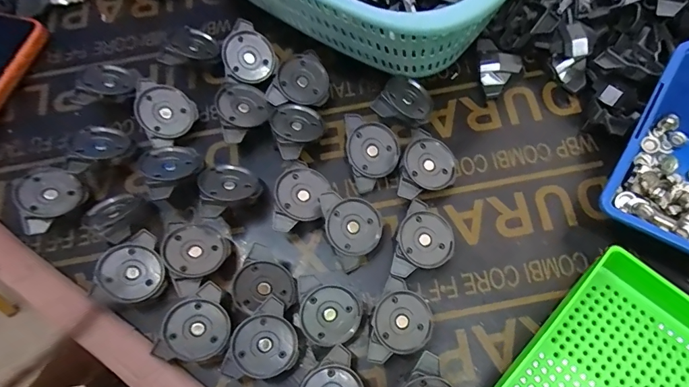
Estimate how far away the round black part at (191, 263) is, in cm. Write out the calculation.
Edge pixels: (191, 221), (191, 295)
True size ≈ 5.6 cm
Size in the image = 295 − 221 = 74 px
Focal length ≈ 400 px
Distance = focal length × true size ÷ size in the image = 400 × 5.6 ÷ 74 = 30.3 cm
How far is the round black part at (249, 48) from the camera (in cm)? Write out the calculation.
Edge pixels: (246, 21), (247, 84)
True size ≈ 5.5 cm
Size in the image = √((247 − 246)² + (84 − 21)²) = 63 px
Distance = focal length × true size ÷ size in the image = 400 × 5.5 ÷ 63 = 34.9 cm
